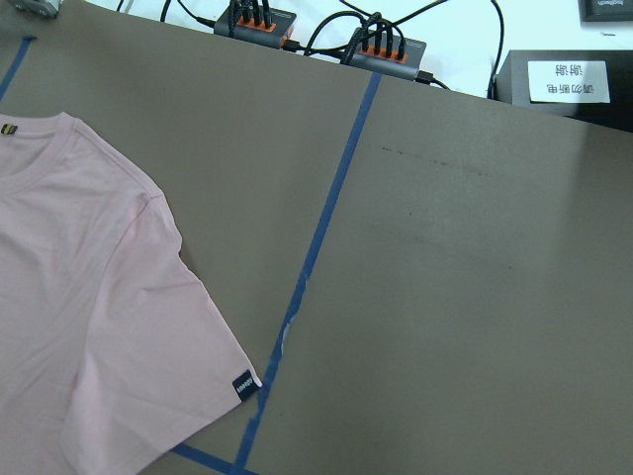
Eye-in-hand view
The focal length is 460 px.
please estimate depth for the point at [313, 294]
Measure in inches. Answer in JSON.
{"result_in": 16.7}

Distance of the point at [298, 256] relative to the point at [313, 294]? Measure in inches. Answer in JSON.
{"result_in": 1.5}

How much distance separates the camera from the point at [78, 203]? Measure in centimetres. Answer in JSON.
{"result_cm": 47.1}

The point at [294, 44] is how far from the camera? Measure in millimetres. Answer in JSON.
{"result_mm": 581}

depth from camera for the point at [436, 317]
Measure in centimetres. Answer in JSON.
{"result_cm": 40.8}

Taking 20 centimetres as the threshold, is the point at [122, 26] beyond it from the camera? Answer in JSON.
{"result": true}

